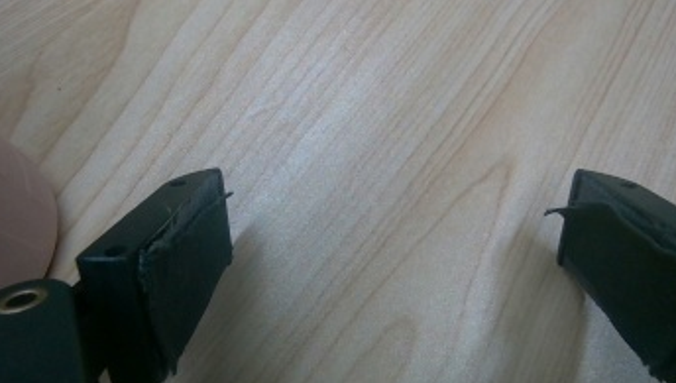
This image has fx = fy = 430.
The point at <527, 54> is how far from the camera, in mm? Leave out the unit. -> 128
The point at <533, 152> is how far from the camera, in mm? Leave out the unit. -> 113
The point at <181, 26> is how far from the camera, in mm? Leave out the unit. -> 139
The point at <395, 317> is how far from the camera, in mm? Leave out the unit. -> 96
